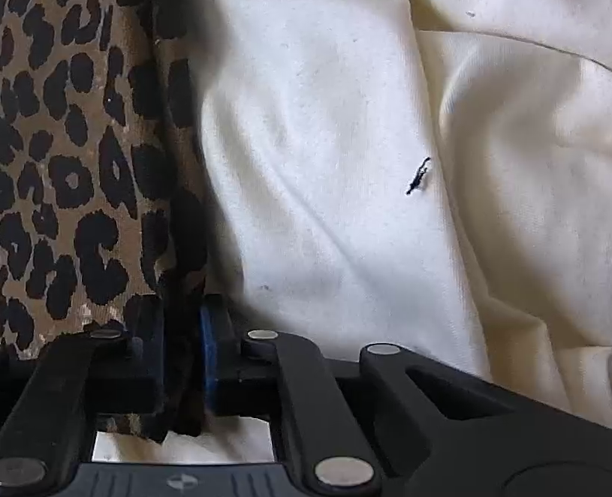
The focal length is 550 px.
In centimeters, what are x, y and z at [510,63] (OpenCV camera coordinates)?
(4.3, -3.6, 10.5)

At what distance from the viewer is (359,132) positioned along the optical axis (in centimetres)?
11.5

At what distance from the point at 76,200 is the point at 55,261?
2.5 cm

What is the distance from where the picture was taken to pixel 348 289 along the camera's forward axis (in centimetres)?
12.2

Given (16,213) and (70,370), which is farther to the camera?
(16,213)

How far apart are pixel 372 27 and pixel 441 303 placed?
0.197ft

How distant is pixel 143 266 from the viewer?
0.135 metres

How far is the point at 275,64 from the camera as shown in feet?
0.438

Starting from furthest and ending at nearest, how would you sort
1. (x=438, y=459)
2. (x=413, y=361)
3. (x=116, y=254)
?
(x=116, y=254)
(x=413, y=361)
(x=438, y=459)

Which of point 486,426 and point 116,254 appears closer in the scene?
point 486,426

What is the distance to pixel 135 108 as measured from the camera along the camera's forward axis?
14.0 centimetres

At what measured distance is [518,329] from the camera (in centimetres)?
10.1

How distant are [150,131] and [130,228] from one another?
0.026m

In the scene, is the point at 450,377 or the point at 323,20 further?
the point at 323,20

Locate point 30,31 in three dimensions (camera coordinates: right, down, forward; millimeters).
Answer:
(-95, -76, 168)

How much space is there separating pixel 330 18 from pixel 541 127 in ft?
0.179

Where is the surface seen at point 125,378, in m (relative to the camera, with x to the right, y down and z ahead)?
(-0.029, 0.022, 0.088)

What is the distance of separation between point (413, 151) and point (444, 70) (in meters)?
0.020

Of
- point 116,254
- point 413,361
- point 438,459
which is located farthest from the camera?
point 116,254

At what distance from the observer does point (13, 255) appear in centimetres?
18.1

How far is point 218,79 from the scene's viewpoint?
5.68 inches

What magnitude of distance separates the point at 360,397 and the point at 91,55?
0.124 metres

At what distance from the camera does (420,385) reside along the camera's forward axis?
0.087m
